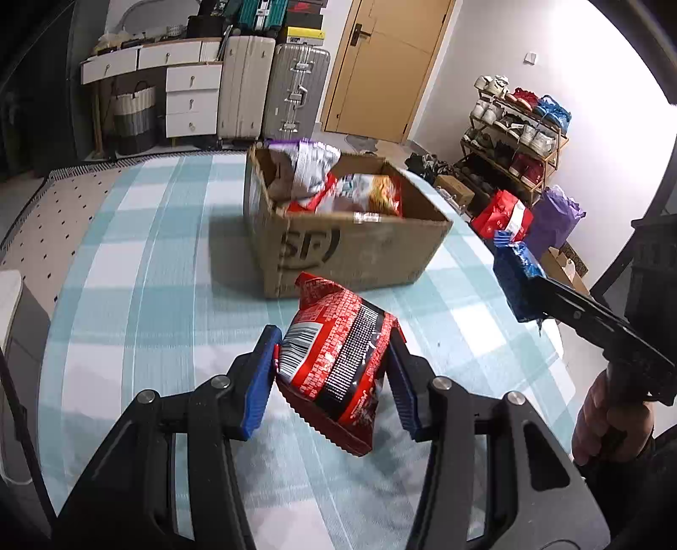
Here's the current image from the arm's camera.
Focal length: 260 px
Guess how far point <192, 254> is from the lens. ~327 millimeters.
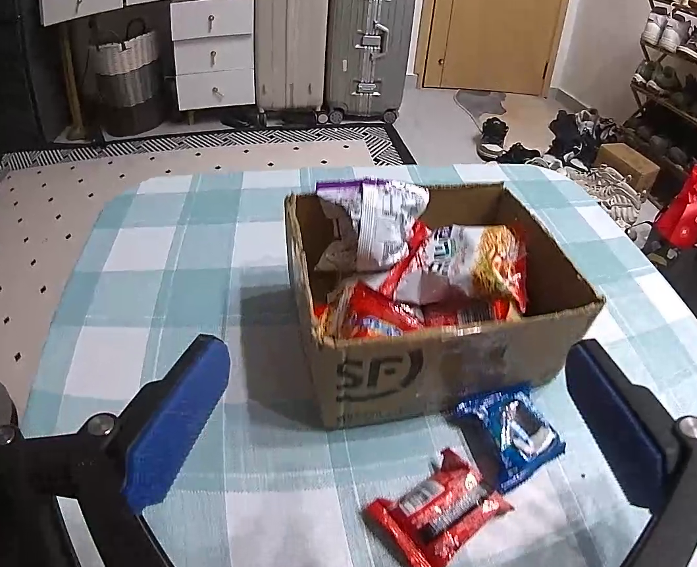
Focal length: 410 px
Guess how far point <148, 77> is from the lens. ~1736 millimeters.
